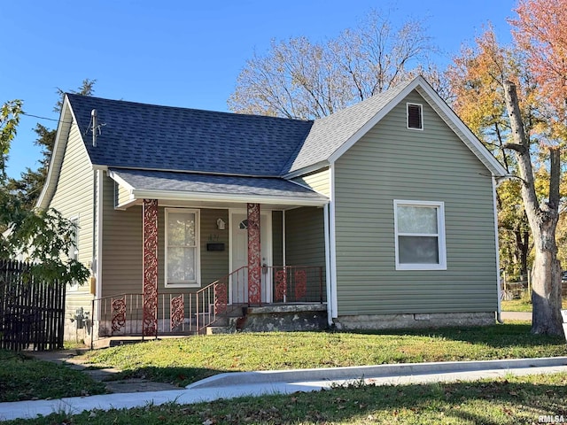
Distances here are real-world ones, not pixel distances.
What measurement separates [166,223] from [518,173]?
21.8 meters

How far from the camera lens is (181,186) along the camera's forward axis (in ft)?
46.6

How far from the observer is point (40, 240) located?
9.08m

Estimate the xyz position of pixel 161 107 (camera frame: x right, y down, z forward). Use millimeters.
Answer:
(-3340, -2879, 18344)

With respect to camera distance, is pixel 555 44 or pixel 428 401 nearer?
pixel 428 401

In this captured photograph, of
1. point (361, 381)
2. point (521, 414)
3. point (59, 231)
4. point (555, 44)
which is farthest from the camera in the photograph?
point (555, 44)

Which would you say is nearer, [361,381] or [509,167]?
[361,381]

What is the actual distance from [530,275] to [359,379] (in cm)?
2396

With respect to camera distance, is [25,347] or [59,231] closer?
[59,231]

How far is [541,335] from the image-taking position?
13938mm

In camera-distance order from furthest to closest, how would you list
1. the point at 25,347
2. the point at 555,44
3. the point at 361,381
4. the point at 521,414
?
the point at 555,44 > the point at 25,347 > the point at 361,381 > the point at 521,414

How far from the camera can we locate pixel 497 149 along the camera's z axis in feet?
108

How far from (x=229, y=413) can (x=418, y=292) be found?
1020 cm

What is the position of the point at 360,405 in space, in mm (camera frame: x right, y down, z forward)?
(814, 2047, 7105)

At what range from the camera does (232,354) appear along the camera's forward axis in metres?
10.8

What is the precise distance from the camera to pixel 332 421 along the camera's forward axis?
21.0 feet

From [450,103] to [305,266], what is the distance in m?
21.6

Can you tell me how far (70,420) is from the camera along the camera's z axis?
21.4ft

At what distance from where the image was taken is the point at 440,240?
16.6 meters

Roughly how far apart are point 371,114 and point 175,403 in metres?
10.4

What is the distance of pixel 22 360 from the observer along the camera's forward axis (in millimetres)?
11516

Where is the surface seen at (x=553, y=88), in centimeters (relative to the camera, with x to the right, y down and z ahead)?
(1091, -500, 2705)

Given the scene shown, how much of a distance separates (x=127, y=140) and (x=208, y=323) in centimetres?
517
